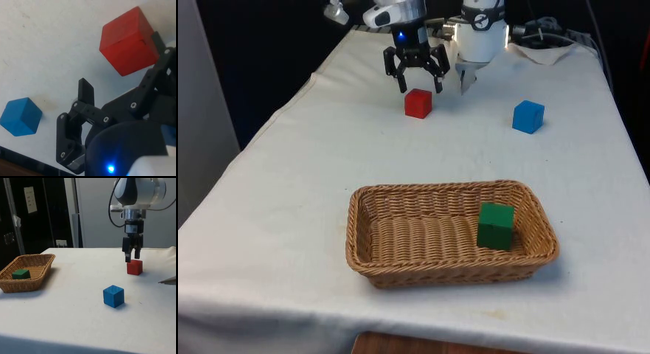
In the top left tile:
[request] Before I pick it up, is the blue block @ [20, 116] wider than 4 cm?
(a) No
(b) Yes
[reply] (b)
